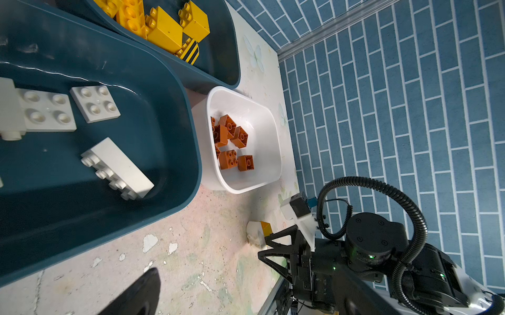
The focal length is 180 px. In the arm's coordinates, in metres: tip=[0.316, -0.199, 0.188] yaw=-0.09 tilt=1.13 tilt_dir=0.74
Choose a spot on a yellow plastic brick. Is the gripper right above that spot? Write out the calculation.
Yellow plastic brick: pixel (163, 29)
Spot straight below the gripper: (106, 248)
Offset right in the image ≈ 0.006 m
Offset up in the image ≈ 0.261 m
Image right, in the arm's axes = (cos(yaw), sin(yaw)) = (cos(-0.09), sin(-0.09)) = (0.996, -0.090)
Image up, in the arm's axes = (-sin(yaw), cos(yaw)) = (0.090, 0.996)
Move = offset right * image right + offset up * image up = 0.006 * (0.996, -0.090) + 0.261 * (0.090, 0.996) = (0.029, 0.259) m
New position = tip + move = (0.316, -0.199) + (0.029, 0.259) = (0.345, 0.060) m
Distance to move = sqrt(0.029^2 + 0.259^2) = 0.261 m
Lined up (within 0.02 m)? 0.261 >= 0.02, so no
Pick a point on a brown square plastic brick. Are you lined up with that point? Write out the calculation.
Brown square plastic brick: pixel (246, 164)
Spot straight below the gripper: (106, 248)
Offset right in the image ≈ 0.225 m
Offset up in the image ≈ 0.138 m
Image right, in the arm's axes = (cos(yaw), sin(yaw)) = (cos(-0.09), sin(-0.09)) = (0.996, -0.090)
Image up, in the arm's axes = (-sin(yaw), cos(yaw)) = (0.090, 0.996)
Move = offset right * image right + offset up * image up = 0.225 * (0.996, -0.090) + 0.138 * (0.090, 0.996) = (0.237, 0.117) m
New position = tip + move = (0.316, -0.199) + (0.237, 0.117) = (0.553, -0.082) m
Distance to move = sqrt(0.237^2 + 0.117^2) = 0.264 m
Lined up (within 0.02 m)? 0.264 >= 0.02, so no
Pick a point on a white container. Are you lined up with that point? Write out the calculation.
White container: pixel (223, 102)
Spot straight below the gripper: (106, 248)
Offset right in the image ≈ 0.126 m
Offset up in the image ≈ 0.222 m
Image right, in the arm's axes = (cos(yaw), sin(yaw)) = (cos(-0.09), sin(-0.09)) = (0.996, -0.090)
Image up, in the arm's axes = (-sin(yaw), cos(yaw)) = (0.090, 0.996)
Move = offset right * image right + offset up * image up = 0.126 * (0.996, -0.090) + 0.222 * (0.090, 0.996) = (0.145, 0.210) m
New position = tip + move = (0.316, -0.199) + (0.145, 0.210) = (0.461, 0.011) m
Distance to move = sqrt(0.145^2 + 0.210^2) = 0.255 m
Lined up (within 0.02 m)? 0.255 >= 0.02, so no
